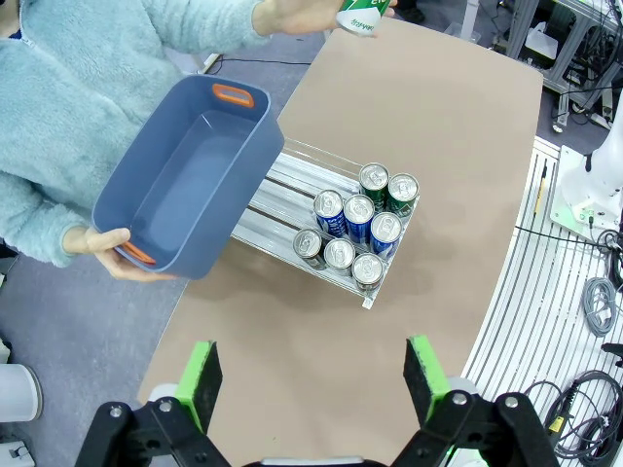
Q1. the can at 357,229 how wide
No need to be exact.
A1. 41 mm

Q2. Can you measure the bin at 186,176 to the can at 357,229? No need to be exact.
A2. 313 mm

